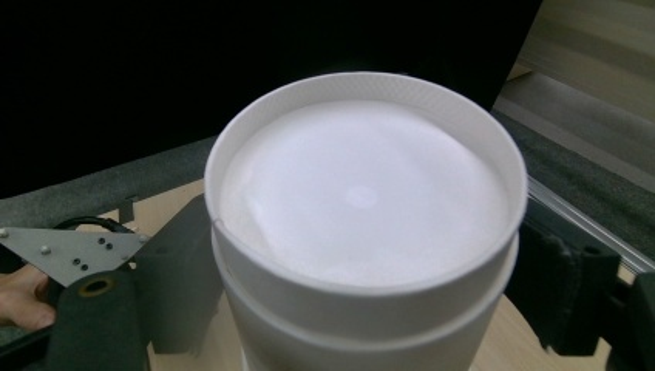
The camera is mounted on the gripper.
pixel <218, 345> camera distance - 35.6 centimeters
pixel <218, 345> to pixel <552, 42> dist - 167.1 centimeters
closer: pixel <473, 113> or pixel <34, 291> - Pixel <473, 113>
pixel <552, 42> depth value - 139.5 centimeters
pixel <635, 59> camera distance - 118.6 centimeters
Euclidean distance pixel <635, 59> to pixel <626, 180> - 47.3 centimeters
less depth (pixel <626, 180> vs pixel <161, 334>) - Pixel <161, 334>
